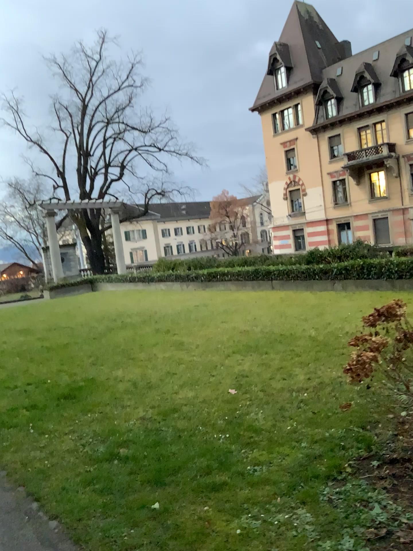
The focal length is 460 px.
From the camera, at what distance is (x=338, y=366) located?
16.2 ft

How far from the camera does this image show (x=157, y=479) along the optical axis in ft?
10.1

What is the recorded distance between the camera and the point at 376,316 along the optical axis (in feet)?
10.1

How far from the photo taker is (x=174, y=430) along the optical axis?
3852 millimetres

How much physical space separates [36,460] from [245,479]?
1.75 meters

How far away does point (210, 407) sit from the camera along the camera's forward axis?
169 inches

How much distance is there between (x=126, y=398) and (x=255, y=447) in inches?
75.9

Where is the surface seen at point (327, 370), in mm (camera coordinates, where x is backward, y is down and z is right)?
(-4812, 1057, 1275)

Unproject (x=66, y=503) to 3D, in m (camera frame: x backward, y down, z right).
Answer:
(-2.90, 1.48, -0.88)

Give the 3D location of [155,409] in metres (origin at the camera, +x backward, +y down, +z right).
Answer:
(-4.43, 1.35, -0.49)

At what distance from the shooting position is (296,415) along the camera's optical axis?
3789mm

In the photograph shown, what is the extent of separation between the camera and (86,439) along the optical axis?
12.8 feet

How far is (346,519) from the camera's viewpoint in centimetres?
239

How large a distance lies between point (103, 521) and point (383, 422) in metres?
1.80

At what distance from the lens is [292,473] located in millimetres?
2891
